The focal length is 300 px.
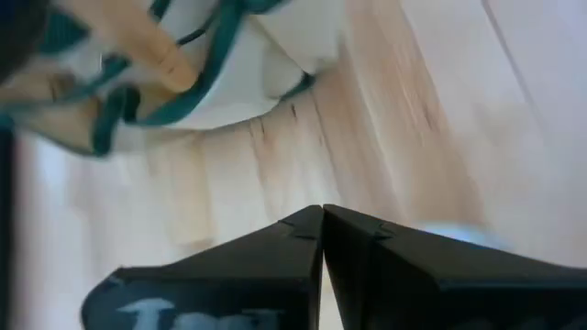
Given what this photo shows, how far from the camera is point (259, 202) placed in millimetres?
216

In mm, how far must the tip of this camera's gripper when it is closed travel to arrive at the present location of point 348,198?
91

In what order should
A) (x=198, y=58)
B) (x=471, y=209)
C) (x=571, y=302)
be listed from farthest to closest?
(x=471, y=209), (x=198, y=58), (x=571, y=302)

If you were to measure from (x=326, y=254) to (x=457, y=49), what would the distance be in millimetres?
173

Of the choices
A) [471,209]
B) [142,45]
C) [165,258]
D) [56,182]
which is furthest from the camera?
[56,182]

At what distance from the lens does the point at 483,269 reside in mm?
40

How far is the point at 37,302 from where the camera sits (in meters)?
0.266

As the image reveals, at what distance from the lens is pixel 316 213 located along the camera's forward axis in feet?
0.311

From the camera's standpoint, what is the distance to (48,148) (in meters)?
0.295

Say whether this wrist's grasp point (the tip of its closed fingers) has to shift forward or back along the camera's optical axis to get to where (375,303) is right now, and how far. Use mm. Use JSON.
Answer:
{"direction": "back", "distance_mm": 55}

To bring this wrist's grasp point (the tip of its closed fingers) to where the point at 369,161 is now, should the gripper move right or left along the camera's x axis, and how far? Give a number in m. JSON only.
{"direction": "right", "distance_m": 0.039}

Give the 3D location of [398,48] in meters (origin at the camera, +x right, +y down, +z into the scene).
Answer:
(0.070, -0.082, 0.202)

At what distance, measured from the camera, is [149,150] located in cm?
25.5

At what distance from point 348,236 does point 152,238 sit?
0.213 m

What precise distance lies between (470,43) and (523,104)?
5.0cm

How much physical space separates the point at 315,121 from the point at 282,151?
3.3cm

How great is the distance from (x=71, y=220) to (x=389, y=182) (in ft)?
0.916

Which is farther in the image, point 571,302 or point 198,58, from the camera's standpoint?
point 198,58

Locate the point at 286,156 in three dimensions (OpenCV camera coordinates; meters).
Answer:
(-0.006, -0.008, 0.215)

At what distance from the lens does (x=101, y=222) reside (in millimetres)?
258

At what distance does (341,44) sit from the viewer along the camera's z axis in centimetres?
21.5

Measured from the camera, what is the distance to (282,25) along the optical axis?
0.152m

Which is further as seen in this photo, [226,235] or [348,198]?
[226,235]

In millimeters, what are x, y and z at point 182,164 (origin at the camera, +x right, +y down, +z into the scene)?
(-92, -3, 241)

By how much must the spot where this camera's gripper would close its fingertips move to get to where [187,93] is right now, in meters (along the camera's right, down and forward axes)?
(-0.059, -0.053, 0.025)

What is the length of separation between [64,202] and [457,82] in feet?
1.123

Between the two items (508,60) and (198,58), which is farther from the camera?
(508,60)
